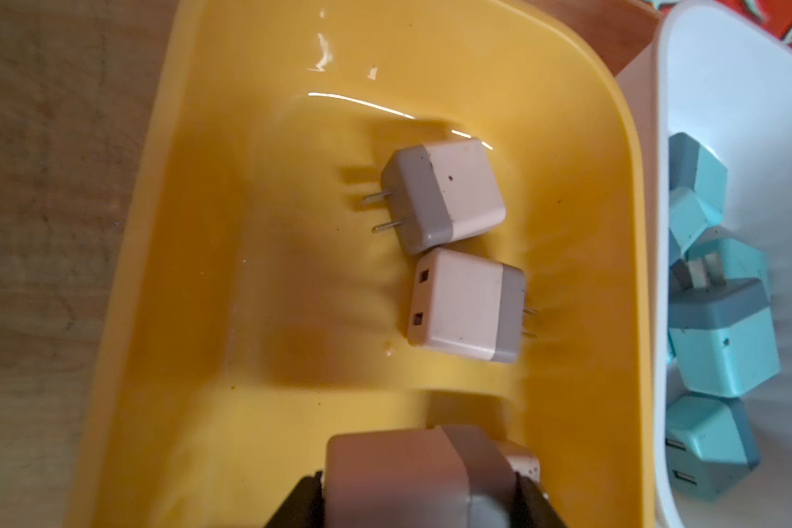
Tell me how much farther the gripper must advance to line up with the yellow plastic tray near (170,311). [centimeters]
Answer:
2.5 centimetres.
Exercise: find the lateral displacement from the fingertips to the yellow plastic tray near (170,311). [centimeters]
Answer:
6.7 centimetres left.
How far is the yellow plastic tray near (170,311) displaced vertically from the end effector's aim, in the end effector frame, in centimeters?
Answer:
3.7 centimetres up.
